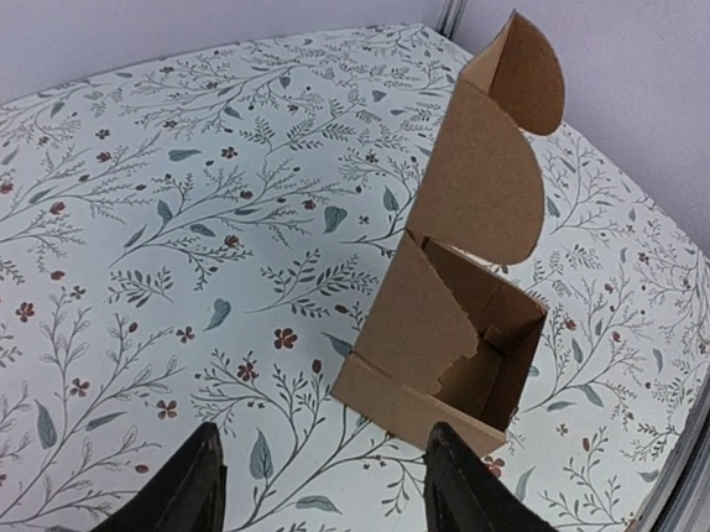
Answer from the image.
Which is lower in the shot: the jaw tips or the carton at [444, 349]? The jaw tips.
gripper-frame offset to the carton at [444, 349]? Right 5 cm, then down 3 cm, then forward 7 cm.
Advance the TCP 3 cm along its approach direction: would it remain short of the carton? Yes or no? Yes.
